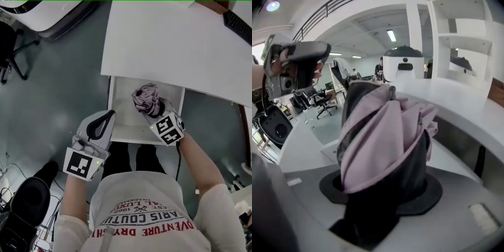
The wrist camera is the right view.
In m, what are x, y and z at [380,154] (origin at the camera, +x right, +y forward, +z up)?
(0.002, 0.072, -0.028)

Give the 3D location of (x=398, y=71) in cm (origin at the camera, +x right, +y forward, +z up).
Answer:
(25.0, 76.4, 66.3)

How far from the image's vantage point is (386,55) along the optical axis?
2.294 ft

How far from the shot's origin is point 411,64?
673mm

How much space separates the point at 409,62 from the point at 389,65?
0.243 metres

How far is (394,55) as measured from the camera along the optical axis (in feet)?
2.149

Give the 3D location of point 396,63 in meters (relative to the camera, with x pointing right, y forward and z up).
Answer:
(0.213, 0.711, 0.730)

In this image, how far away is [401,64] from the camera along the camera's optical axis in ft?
2.314

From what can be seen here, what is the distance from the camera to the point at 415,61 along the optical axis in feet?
2.105

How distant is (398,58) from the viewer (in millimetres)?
667

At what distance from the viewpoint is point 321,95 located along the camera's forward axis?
1.814 m

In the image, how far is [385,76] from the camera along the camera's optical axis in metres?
0.891

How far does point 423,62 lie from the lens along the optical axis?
0.665 m
